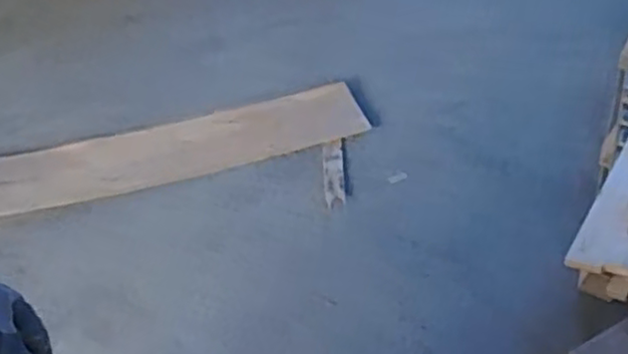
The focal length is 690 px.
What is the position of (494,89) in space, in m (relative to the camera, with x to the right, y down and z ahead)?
(0.522, -0.253, 1.996)

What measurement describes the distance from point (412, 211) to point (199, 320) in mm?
576

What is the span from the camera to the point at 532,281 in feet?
5.139

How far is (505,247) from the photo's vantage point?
162.7 cm

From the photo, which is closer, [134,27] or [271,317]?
[271,317]

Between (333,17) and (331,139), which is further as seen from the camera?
(333,17)

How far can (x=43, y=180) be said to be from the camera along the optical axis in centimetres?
155.8

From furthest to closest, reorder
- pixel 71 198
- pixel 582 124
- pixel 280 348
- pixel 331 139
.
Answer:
pixel 582 124 → pixel 331 139 → pixel 71 198 → pixel 280 348

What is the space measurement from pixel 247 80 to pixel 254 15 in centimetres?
24.8

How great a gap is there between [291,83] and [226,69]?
0.215 meters

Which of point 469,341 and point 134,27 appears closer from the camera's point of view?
point 469,341

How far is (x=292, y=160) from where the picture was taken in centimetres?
168.2

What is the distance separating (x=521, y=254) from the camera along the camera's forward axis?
1.612 meters

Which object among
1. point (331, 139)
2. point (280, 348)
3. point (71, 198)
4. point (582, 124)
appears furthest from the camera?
point (582, 124)

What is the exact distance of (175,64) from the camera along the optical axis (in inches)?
76.10

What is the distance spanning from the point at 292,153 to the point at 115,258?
1.630 feet

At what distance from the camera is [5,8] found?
1.939 m

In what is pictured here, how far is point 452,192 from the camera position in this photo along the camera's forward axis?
1727 millimetres

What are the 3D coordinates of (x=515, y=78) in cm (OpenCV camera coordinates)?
(59.4, -29.1, 203.7)

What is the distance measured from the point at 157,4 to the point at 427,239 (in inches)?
42.02

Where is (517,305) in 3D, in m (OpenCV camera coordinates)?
(0.448, 0.283, 1.515)

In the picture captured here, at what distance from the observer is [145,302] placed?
1.433 m

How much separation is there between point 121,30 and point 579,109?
133.0 cm
